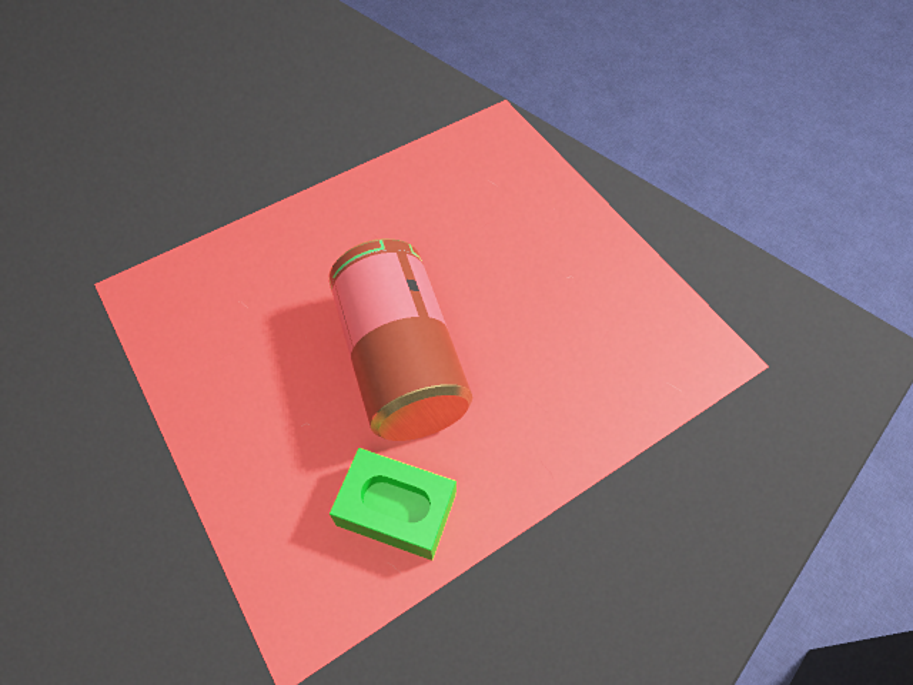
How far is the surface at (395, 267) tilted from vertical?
71 degrees
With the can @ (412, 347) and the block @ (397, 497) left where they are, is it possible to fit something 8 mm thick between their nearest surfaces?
Yes
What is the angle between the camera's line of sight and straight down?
30 degrees
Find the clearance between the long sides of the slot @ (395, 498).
22 mm
